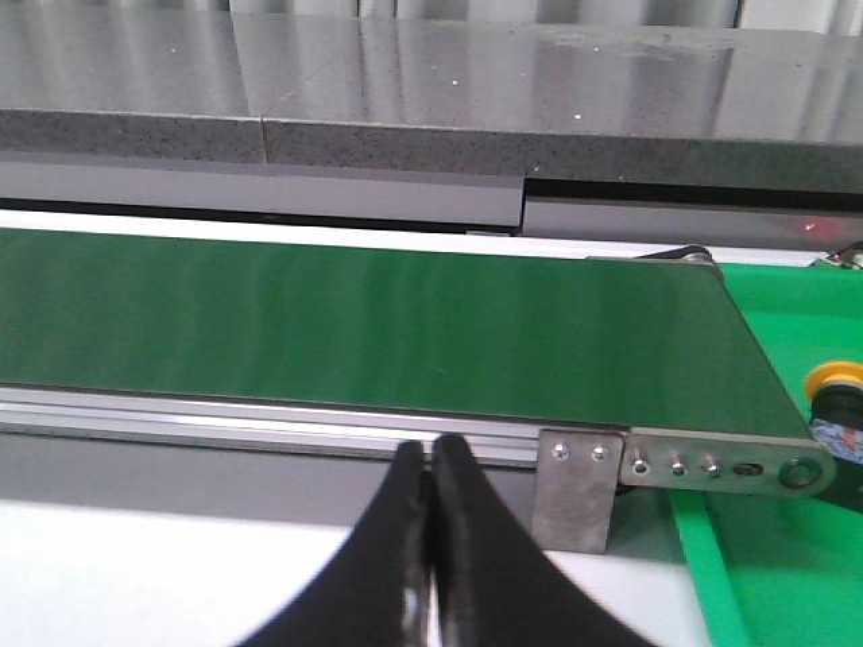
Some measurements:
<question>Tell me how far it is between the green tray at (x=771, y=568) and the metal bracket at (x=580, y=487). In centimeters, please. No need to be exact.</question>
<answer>About 10 cm, straight-line.</answer>
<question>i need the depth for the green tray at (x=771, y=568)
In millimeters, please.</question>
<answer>I'd estimate 296 mm.</answer>
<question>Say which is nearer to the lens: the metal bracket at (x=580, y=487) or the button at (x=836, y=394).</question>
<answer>That would be the metal bracket.</answer>
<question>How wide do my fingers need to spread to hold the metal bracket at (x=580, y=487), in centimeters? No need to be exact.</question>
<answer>Looks like 3 cm.</answer>
